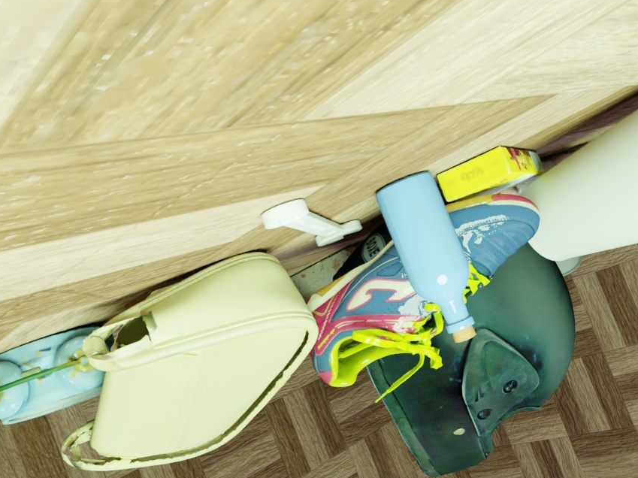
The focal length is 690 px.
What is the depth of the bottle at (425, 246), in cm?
53.2
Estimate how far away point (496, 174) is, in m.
0.617
